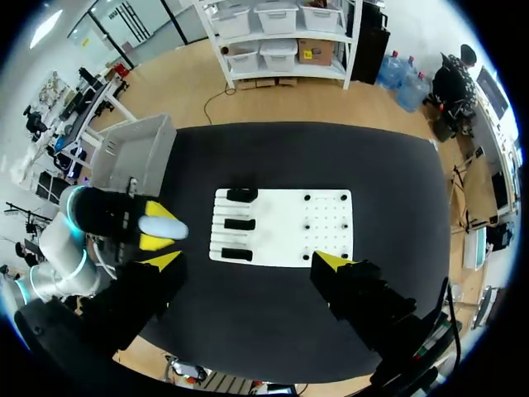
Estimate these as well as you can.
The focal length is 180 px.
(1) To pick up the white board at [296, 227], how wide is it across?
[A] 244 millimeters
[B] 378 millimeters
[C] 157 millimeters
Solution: C
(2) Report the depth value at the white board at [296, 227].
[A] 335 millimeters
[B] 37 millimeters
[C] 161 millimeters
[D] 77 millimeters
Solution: A
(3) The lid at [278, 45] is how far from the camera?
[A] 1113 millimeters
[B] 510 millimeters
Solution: A
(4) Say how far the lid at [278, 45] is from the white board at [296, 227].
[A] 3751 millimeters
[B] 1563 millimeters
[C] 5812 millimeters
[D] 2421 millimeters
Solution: B
